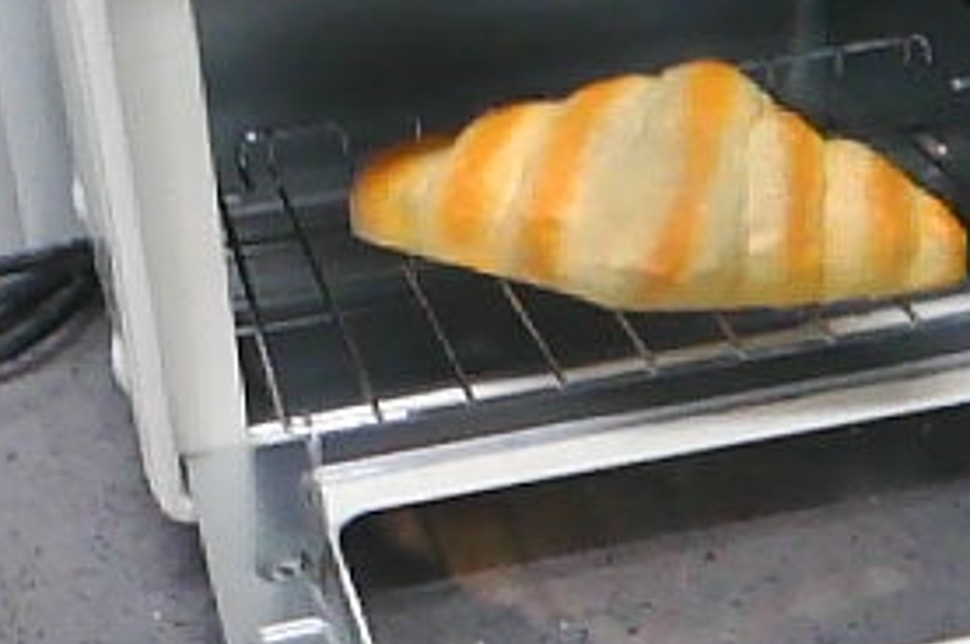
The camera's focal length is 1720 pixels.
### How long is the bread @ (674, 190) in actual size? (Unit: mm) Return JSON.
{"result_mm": 139}

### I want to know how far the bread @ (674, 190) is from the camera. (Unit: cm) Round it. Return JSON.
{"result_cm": 40}

